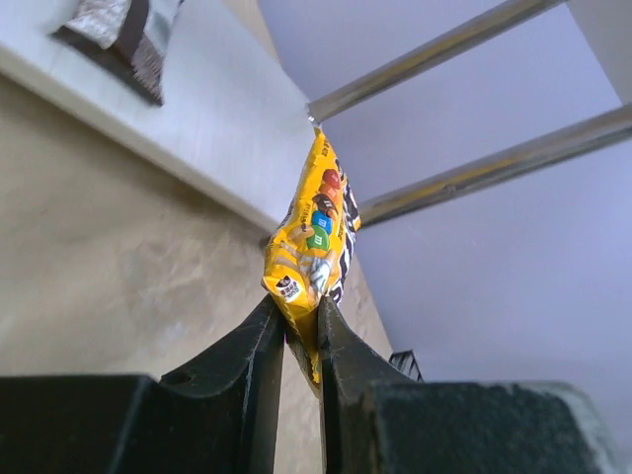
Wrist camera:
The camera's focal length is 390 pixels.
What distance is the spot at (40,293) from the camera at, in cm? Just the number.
21.6

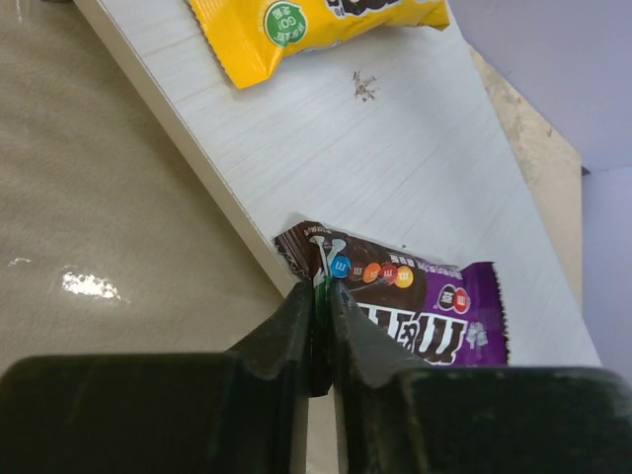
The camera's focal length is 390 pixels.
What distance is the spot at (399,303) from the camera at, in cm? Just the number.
16.3

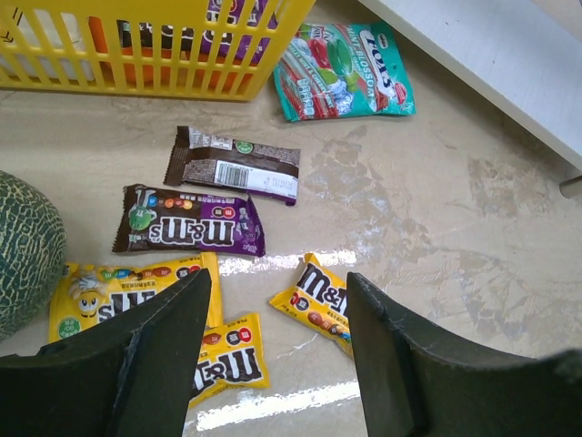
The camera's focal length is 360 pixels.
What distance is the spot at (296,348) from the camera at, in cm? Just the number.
32.6

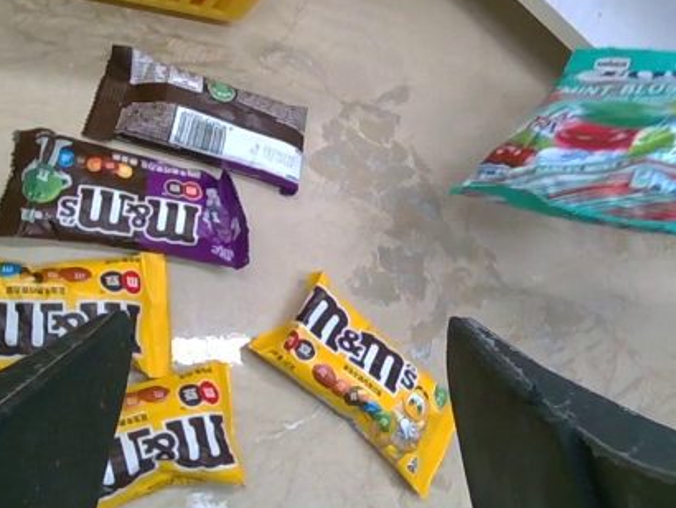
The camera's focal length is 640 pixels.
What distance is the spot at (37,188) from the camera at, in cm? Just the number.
31.4

